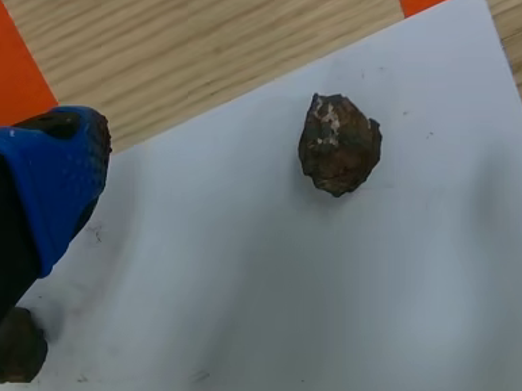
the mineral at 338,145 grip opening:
0.02 m
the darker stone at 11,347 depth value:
0.15 m
